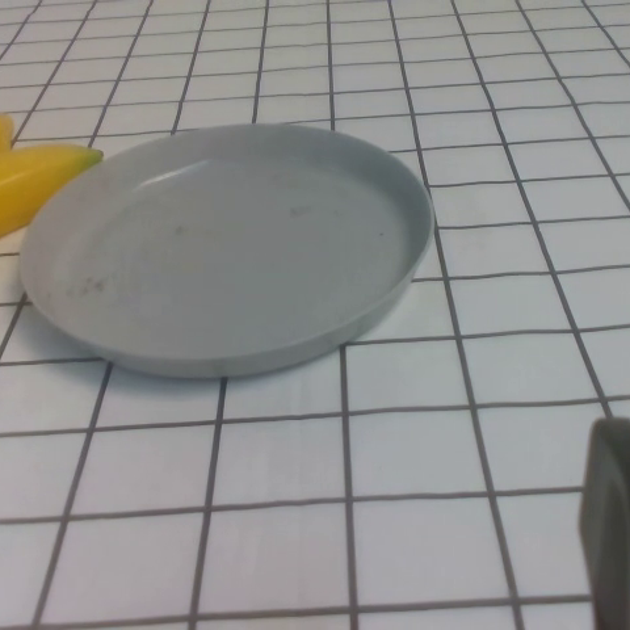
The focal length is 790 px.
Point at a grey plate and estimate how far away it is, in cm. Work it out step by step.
Location: (226, 242)
Endpoints: (21, 251), (427, 251)
Span in the image = 427 - 21 = 406 px
Actual span ≈ 18.6 cm
Depth = focal length * actual span / span in the image = 790 * 18.6 / 406 = 36.2 cm
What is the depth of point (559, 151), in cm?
44.9
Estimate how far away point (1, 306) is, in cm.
36.7
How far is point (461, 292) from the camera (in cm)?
35.7
